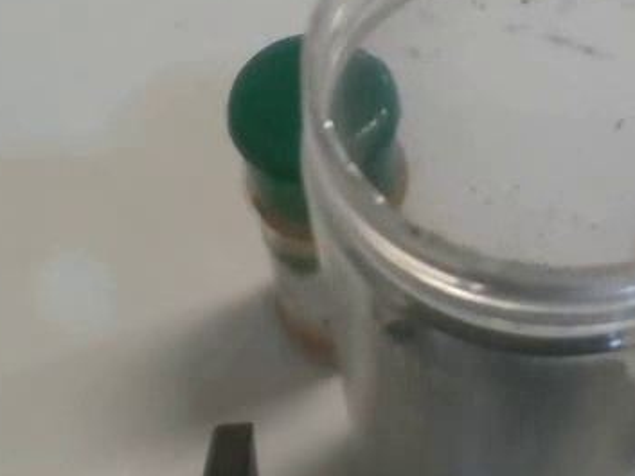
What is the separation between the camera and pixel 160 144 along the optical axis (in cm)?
34.1

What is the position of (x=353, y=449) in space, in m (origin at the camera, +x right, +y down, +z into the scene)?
(0.010, 0.057, 0.289)

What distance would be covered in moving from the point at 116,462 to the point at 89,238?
0.235 ft

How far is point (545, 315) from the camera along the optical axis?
4.99 inches

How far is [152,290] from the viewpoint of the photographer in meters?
0.317

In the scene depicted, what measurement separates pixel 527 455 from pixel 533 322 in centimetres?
4.8

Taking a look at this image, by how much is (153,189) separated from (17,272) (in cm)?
4.8

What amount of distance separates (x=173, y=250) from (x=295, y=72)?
10.8 cm

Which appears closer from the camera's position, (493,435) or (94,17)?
(493,435)

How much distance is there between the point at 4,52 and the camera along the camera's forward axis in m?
0.363

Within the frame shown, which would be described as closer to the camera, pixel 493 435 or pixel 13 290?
pixel 493 435

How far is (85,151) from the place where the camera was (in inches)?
13.46

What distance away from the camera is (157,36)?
0.362 meters

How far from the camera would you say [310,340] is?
0.971ft

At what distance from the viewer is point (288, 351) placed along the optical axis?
0.998ft

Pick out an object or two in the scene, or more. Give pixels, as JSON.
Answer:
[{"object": "clear jar", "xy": [551, 282]}]

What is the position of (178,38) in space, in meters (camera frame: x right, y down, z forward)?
(-0.046, -0.066, 0.361)

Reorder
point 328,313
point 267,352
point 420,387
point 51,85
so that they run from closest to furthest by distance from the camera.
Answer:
1. point 420,387
2. point 328,313
3. point 267,352
4. point 51,85
